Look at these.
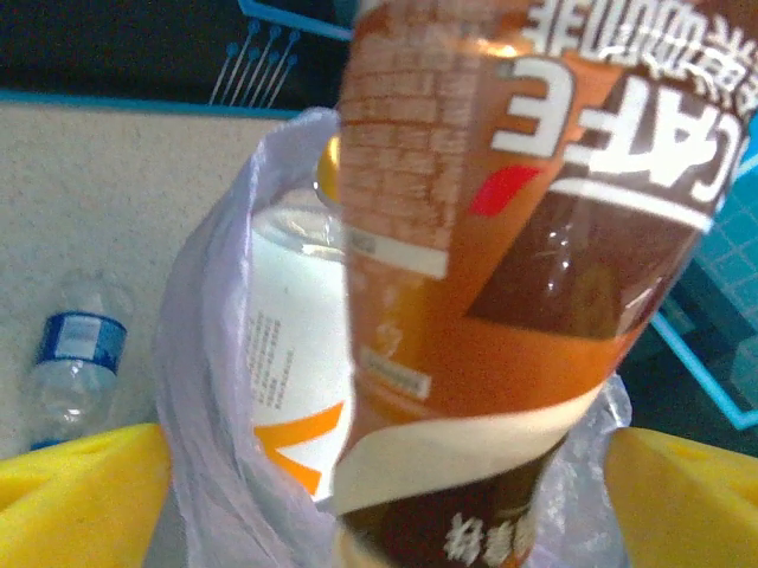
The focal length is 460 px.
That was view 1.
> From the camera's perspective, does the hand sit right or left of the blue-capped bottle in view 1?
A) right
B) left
A
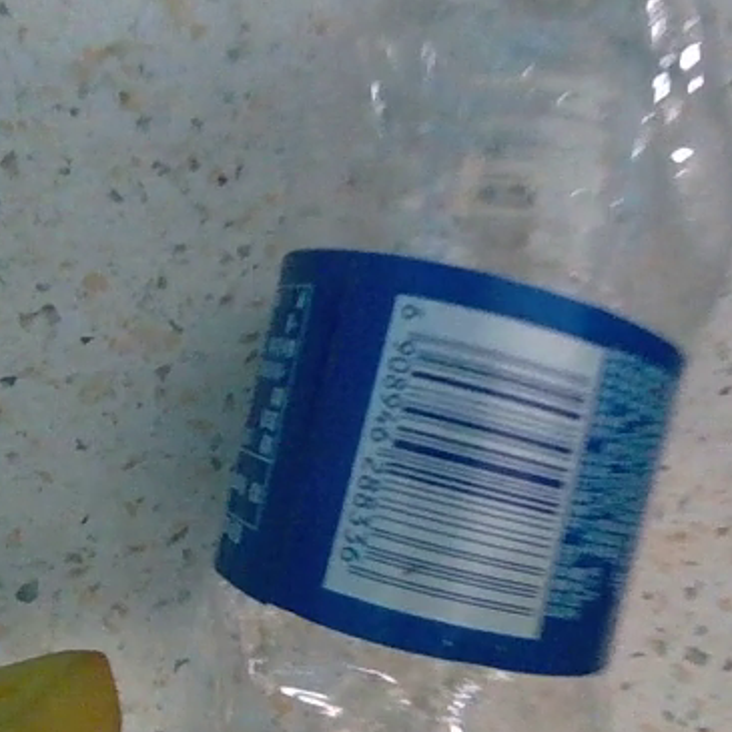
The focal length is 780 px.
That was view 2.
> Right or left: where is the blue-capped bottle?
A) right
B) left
A
